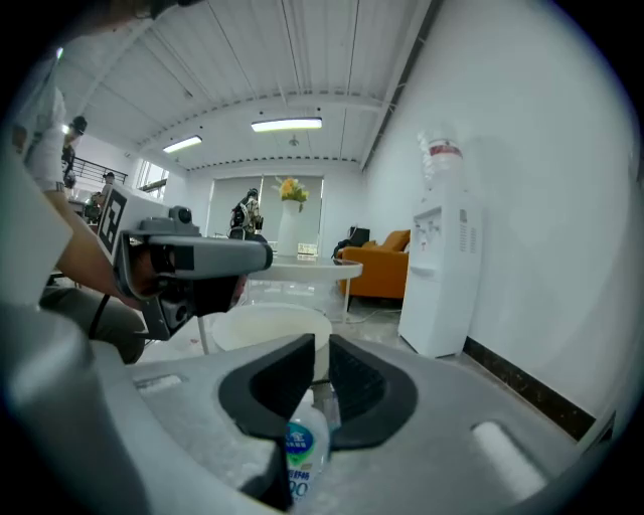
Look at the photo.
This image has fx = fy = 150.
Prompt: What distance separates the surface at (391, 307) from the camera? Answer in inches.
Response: Its depth is about 56.9 in.

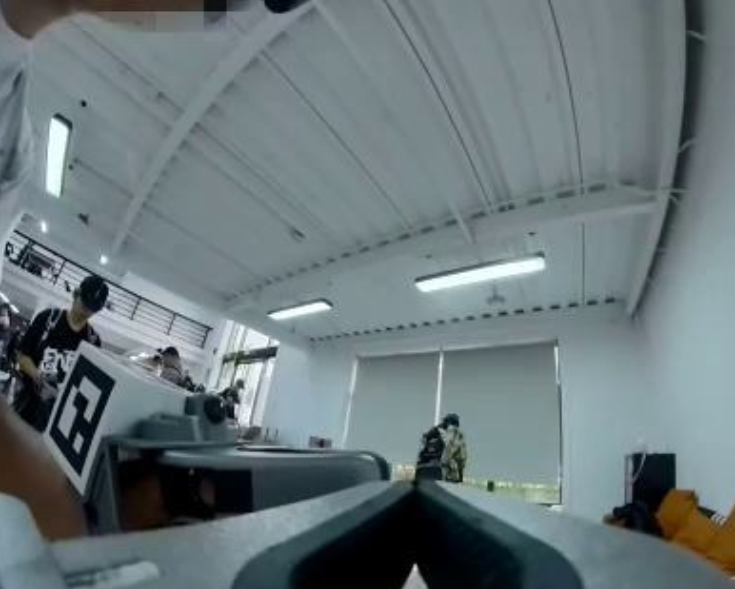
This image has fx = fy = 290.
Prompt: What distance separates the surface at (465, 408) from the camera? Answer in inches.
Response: Its depth is about 147.3 in.

